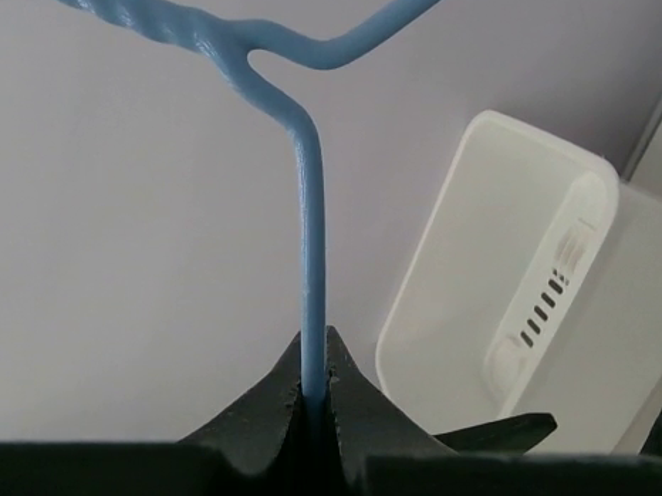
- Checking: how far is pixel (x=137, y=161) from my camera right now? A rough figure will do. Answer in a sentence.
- Along the camera's viewing axis, pixel (x=137, y=161) is 58 cm out.
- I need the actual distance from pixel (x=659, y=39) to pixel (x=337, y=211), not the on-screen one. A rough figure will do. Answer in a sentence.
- The real-world distance between pixel (x=659, y=39) and pixel (x=337, y=211) is approximately 41 cm.
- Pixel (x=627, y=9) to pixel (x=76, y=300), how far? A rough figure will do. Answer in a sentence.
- The vector from pixel (x=627, y=9) to pixel (x=76, y=300) has a length of 70 cm.
